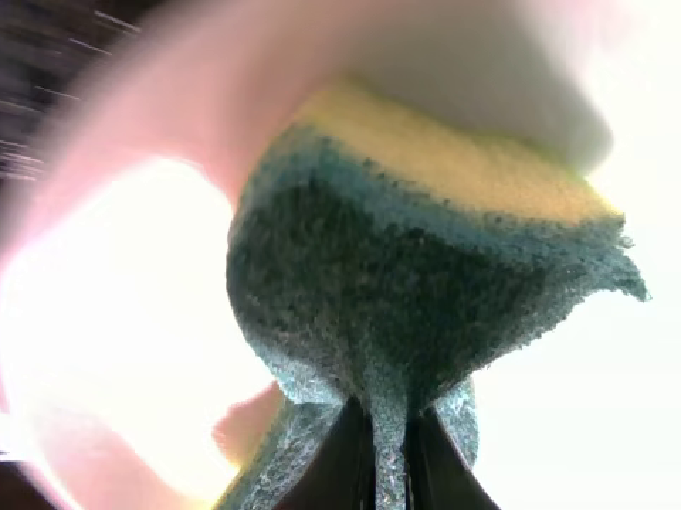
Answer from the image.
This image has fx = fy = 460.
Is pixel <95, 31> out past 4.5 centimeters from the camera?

yes

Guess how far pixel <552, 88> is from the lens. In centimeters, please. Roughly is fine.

8 centimeters

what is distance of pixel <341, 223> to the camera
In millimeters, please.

81 millimeters

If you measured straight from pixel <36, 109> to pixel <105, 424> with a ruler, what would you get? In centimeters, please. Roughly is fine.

8 centimeters

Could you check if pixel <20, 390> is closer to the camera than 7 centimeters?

no

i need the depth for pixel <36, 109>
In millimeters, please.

78 millimeters

